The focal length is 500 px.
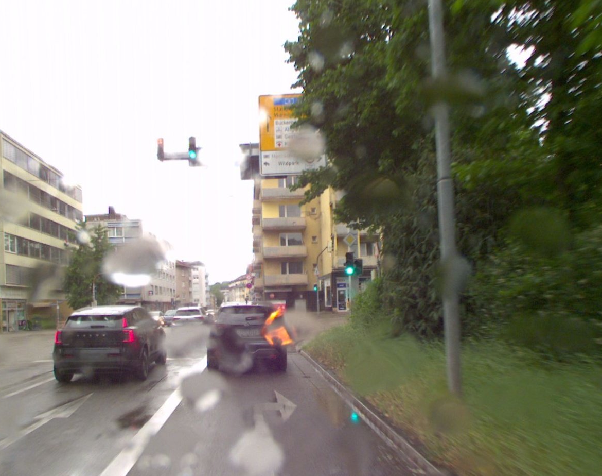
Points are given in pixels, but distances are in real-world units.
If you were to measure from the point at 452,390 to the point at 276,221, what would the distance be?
47.2 metres

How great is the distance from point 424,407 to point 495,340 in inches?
59.6

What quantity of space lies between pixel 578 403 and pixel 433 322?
486 cm

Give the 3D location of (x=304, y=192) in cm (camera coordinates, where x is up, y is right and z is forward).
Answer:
(108, -2, 1305)

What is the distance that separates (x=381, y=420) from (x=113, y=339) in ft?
17.7

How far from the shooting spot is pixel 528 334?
21.9ft

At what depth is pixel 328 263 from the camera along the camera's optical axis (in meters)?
49.0

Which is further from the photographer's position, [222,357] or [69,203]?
[69,203]

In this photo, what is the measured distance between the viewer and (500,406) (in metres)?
4.45

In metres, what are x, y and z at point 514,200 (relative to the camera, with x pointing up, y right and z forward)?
(0.53, 3.35, 8.68)

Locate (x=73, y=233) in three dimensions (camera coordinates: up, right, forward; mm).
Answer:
(519, -27016, 56425)

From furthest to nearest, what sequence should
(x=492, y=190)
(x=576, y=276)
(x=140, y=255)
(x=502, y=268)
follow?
(x=140, y=255) > (x=492, y=190) > (x=502, y=268) > (x=576, y=276)

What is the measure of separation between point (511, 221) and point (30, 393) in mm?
8697

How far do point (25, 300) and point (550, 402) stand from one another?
54.4 meters

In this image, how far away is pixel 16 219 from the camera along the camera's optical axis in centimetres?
4716

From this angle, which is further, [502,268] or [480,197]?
[480,197]

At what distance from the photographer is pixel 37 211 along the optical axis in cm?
5216

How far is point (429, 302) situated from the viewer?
28.8 ft

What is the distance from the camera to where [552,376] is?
17.3ft

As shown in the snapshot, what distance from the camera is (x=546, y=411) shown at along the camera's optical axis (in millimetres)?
3937

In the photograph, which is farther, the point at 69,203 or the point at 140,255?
the point at 140,255

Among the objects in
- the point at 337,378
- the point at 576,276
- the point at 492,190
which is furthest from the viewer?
the point at 337,378

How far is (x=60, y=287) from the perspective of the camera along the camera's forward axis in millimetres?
57377
